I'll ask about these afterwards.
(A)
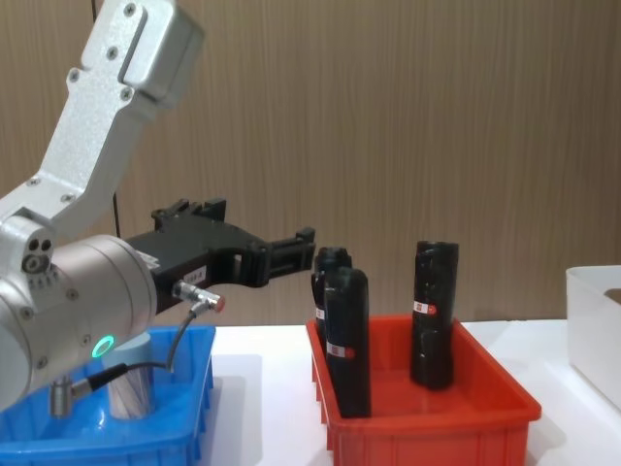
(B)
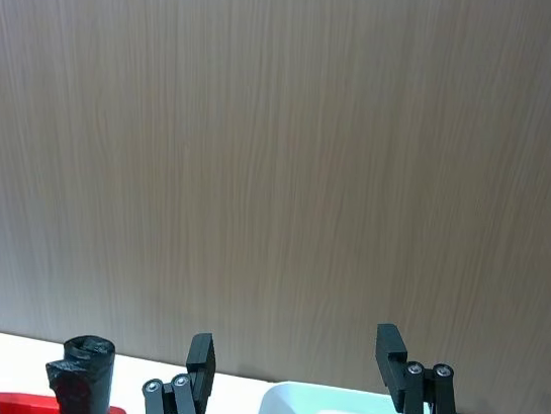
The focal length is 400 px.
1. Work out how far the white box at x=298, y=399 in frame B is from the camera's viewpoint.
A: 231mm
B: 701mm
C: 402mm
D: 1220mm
C
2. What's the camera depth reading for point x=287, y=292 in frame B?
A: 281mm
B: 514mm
B
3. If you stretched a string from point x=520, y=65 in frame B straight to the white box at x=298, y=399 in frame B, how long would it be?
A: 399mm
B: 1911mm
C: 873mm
A
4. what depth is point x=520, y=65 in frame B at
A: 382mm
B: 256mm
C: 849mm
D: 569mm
A
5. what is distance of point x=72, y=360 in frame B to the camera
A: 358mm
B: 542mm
A
